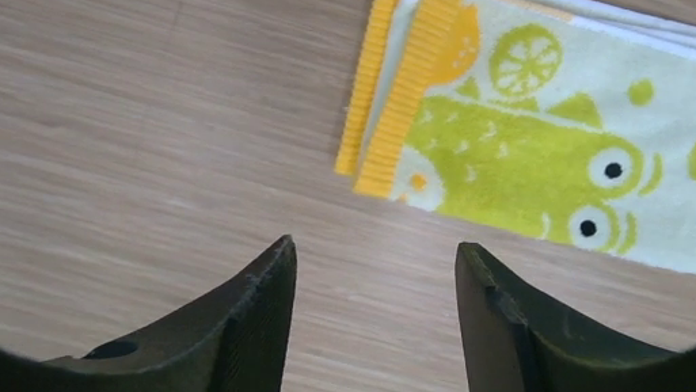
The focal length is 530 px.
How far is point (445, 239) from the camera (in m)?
0.32
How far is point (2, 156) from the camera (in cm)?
31.1
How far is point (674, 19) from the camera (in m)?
0.28
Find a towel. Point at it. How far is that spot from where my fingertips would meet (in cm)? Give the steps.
Where the fingertips would meet: pixel (380, 251), depth ≈ 14.9 cm
Towel: pixel (546, 114), depth ≈ 29.2 cm
Forward = object depth − fingertip depth = 29.2 − 14.9 = 14.3 cm
Right of the fingertips ≈ 8.8 cm
Down from the fingertips ≈ -5.7 cm
Straight-line distance = √(forward² + right² + down²) = √(14.3² + 8.8² + (-5.7)²) = 17.7 cm
